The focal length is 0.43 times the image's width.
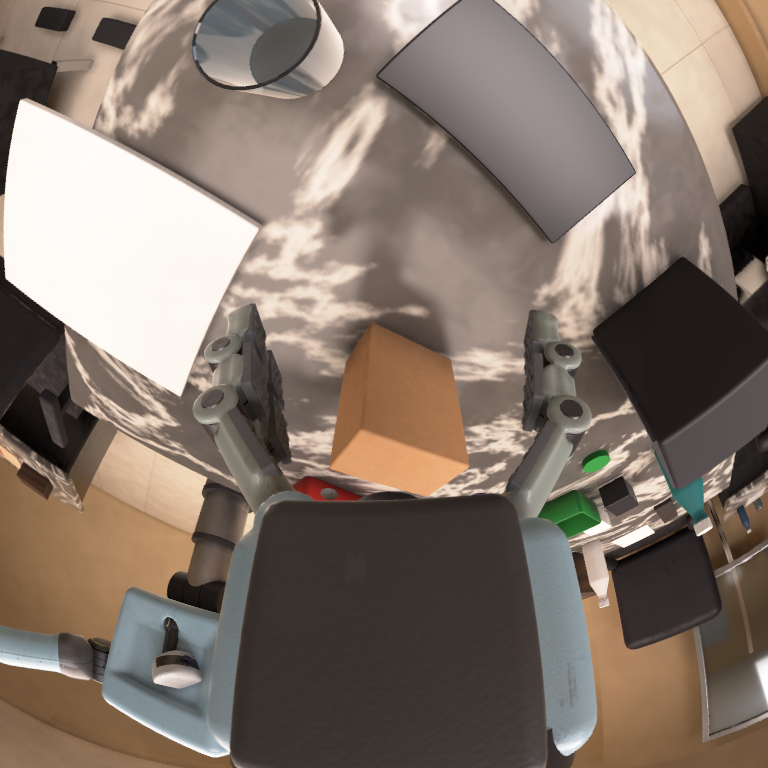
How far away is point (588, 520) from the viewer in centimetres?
50.4

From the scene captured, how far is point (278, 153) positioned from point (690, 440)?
341mm

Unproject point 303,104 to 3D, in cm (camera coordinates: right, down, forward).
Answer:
(-4.9, -17.1, 14.6)

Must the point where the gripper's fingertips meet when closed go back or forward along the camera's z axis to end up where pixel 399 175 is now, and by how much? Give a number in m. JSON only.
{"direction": "forward", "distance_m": 0.037}

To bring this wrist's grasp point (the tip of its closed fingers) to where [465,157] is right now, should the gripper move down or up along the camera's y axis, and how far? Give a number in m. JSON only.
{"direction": "up", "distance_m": 0.120}

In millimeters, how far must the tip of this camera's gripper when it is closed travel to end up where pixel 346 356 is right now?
148

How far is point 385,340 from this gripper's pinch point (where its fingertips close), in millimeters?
108

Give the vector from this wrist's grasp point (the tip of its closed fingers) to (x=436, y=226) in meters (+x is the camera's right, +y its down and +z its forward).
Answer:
(0.030, -0.084, 0.061)

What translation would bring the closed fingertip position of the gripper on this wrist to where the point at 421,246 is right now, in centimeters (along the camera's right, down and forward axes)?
(2.1, -7.3, 7.1)

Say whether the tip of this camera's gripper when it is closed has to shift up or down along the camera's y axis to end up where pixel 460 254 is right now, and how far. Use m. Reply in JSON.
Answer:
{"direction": "up", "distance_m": 0.069}

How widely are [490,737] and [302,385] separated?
31.1 centimetres

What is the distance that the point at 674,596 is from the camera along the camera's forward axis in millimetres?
1169

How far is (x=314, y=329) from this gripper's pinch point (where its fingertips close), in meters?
0.140

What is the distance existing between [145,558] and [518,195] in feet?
13.939

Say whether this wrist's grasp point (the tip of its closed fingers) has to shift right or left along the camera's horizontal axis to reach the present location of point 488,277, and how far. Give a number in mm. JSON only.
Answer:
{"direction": "right", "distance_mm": 73}

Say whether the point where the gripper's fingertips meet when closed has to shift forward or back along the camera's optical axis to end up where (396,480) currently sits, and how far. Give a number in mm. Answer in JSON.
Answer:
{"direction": "forward", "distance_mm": 75}

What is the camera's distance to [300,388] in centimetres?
31.5

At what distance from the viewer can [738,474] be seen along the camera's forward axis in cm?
95.4

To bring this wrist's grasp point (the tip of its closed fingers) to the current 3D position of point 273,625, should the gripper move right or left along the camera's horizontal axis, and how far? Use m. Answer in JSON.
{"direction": "left", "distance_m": 0.017}

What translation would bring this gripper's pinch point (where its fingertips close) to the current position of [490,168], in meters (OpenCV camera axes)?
(0.059, -0.108, 0.020)
